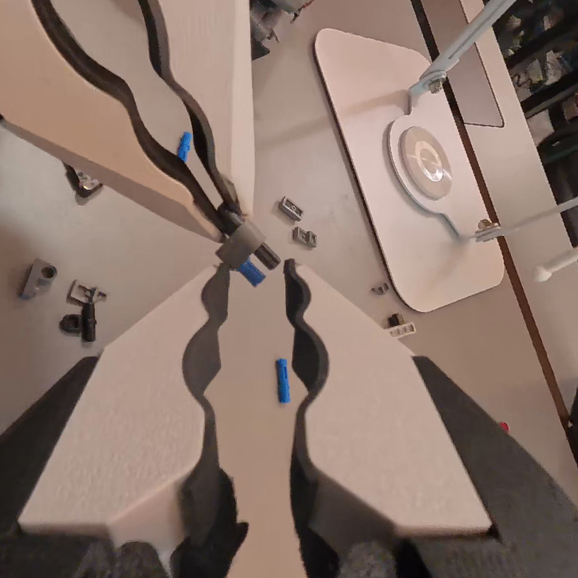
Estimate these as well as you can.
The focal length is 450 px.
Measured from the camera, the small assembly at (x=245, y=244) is 12.9 cm away.
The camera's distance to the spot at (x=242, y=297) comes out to 24.5 cm.
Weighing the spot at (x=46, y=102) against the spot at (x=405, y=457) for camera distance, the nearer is the spot at (x=405, y=457).
